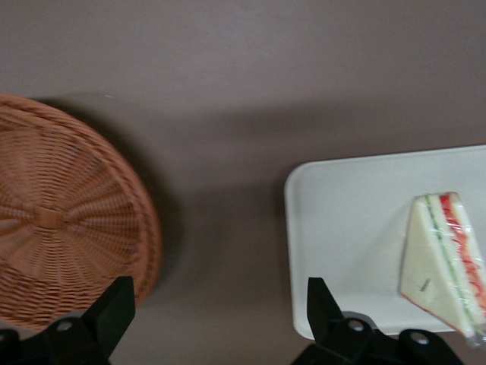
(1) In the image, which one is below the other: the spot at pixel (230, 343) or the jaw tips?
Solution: The spot at pixel (230, 343)
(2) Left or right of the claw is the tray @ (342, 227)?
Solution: right
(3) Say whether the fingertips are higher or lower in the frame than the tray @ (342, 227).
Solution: Lower
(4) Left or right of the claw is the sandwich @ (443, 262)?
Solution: right
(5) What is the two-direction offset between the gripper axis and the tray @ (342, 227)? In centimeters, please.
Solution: right by 13.5 and down by 3.3
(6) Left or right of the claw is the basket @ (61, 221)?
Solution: left
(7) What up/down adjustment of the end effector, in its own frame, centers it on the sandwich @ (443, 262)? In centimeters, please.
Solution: down by 5.3
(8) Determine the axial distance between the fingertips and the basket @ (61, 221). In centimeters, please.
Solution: 19.8
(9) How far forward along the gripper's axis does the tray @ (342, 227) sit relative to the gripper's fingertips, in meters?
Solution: 0.200
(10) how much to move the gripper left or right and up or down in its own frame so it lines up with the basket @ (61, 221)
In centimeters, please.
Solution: left by 21.4 and down by 2.4
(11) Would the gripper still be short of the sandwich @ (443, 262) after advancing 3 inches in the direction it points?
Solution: Yes
